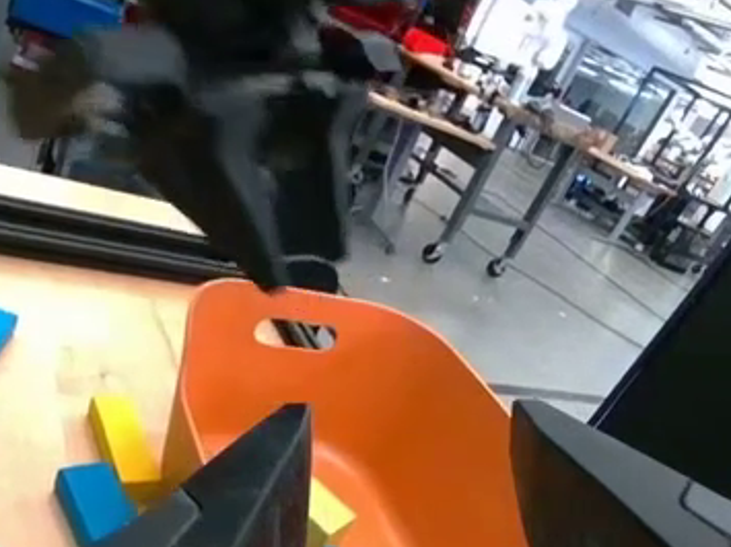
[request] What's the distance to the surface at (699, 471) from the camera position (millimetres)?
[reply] 1269 mm.
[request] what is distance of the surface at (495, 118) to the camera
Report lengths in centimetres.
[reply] 364.7 cm.
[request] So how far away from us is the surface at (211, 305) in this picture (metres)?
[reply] 0.401 m.
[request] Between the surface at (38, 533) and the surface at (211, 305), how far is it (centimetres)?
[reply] 15.4 cm.
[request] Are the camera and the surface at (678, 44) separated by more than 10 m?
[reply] No.
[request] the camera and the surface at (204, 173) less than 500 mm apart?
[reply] Yes.
